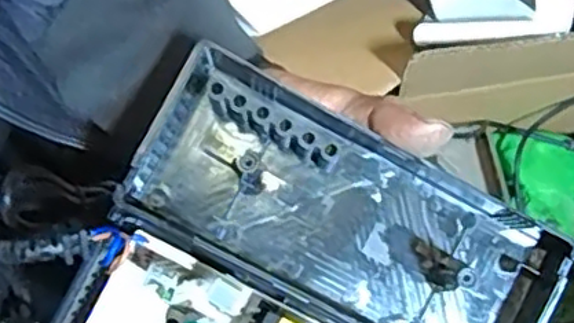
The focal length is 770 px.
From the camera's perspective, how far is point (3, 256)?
30.2 cm

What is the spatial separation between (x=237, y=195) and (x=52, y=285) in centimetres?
15.1

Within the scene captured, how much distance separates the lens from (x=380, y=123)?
0.31 metres

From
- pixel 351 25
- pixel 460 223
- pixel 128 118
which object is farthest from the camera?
pixel 351 25

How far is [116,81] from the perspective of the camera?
36.3cm

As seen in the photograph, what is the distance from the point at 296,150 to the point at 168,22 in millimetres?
84

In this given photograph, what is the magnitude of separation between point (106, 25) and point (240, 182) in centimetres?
9.3

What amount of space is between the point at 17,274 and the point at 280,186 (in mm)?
175

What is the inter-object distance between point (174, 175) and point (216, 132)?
0.03m

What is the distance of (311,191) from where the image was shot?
0.33 m

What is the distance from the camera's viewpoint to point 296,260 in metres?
0.33

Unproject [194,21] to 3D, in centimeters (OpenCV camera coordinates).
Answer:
(-4.0, -6.3, 36.2)

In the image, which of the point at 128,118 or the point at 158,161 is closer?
the point at 158,161

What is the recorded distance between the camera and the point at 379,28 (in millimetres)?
625

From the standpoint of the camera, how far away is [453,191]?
33.1 centimetres

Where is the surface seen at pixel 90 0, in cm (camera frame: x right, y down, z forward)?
(-8.4, -6.9, 35.5)

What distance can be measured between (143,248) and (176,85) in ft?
0.23

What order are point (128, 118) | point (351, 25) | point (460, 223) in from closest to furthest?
point (460, 223)
point (128, 118)
point (351, 25)

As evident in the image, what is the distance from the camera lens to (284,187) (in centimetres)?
33.2

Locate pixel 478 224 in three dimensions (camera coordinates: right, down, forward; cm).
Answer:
(8.5, 2.8, 33.2)

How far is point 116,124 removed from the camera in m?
0.38

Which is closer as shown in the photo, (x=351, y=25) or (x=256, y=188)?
(x=256, y=188)

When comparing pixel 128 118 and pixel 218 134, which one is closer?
pixel 218 134
